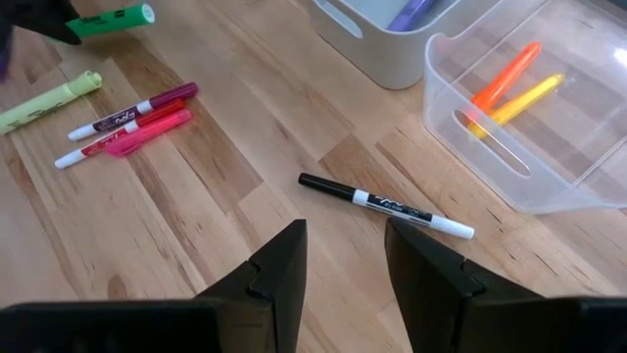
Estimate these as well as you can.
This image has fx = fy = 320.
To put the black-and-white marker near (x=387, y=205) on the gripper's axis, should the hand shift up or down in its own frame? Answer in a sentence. In gripper coordinates, pointing straight at the black-and-white marker near (x=387, y=205) requires the gripper to move down.
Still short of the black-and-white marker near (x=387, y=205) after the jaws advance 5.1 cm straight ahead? yes
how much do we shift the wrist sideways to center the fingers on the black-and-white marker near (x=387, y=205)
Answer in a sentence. The lateral offset of the black-and-white marker near (x=387, y=205) from the gripper fingertips is 4.1 cm to the right.
